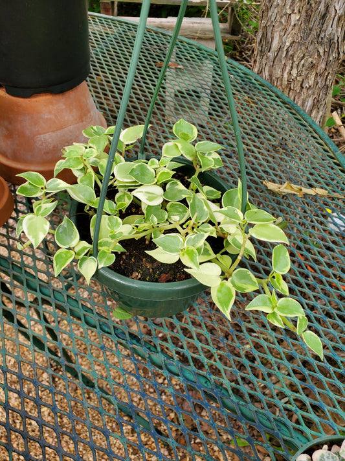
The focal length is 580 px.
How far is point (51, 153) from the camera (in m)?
0.829
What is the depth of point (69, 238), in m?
0.663
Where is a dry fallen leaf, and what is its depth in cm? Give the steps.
Location: (298, 190)
Edges: (264, 184), (342, 196)
Apparent size = sqrt((342 - 264)^2 + (196 - 184)^2) = 79 px
Real size: about 12.3 cm
Depth = focal length * real size / apparent size = 580 * 12.3 / 79 = 90.3 cm
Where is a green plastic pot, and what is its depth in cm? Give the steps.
Location: (151, 290)
Edges: (133, 314), (207, 171)
Apparent size = sqrt((207 - 133)^2 + (314 - 171)^2) = 161 px
Real size: about 18.1 cm
Depth = focal length * real size / apparent size = 580 * 18.1 / 161 = 65.2 cm
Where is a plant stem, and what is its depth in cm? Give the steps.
Location: (143, 233)
Edges: (109, 247), (179, 223)
Apparent size = sqrt((179 - 109)^2 + (247 - 223)^2) = 74 px
Real size: about 8.6 cm
Depth = focal length * real size / apparent size = 580 * 8.6 / 74 = 67.4 cm
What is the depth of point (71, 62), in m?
0.763
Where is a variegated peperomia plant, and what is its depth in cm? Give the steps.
Location: (167, 220)
Edges: (22, 174), (320, 342)
Apparent size = sqrt((320 - 22)^2 + (342 - 174)^2) = 342 px
Real size: about 39.7 cm
Depth = focal length * real size / apparent size = 580 * 39.7 / 342 = 67.3 cm
